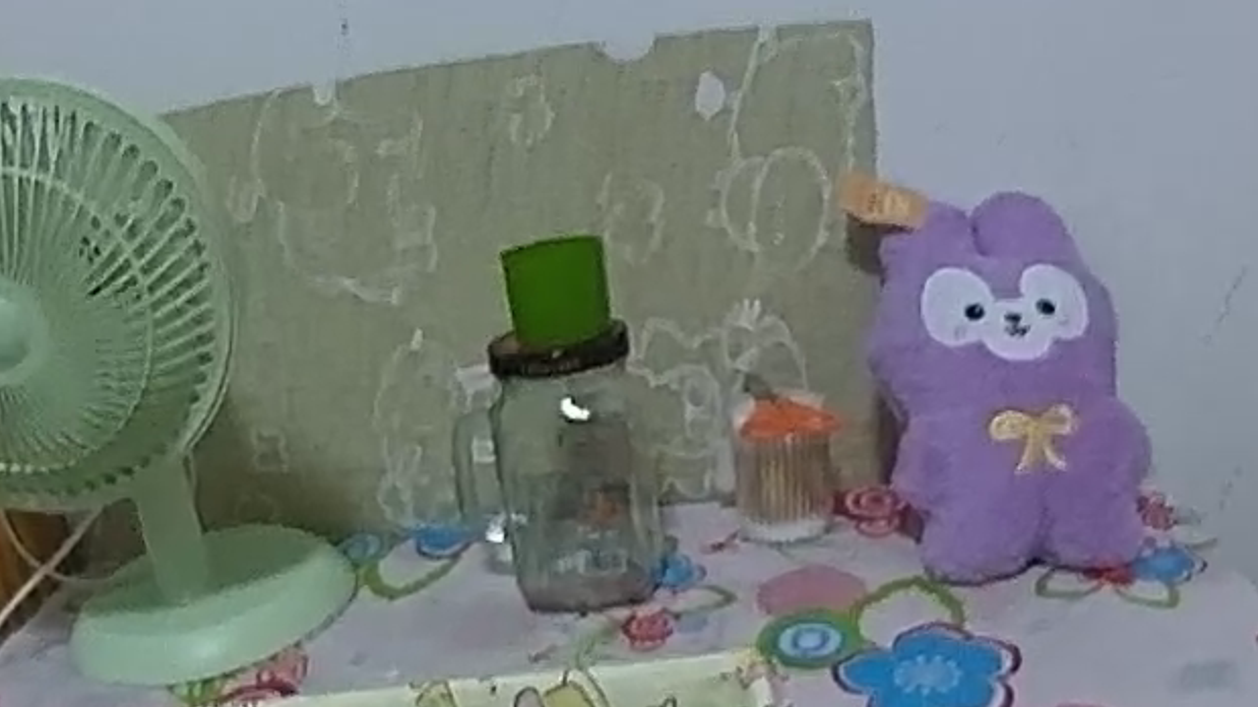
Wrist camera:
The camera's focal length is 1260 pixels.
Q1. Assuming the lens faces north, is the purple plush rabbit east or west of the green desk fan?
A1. east

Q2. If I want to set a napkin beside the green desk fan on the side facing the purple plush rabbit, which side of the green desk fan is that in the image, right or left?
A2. right

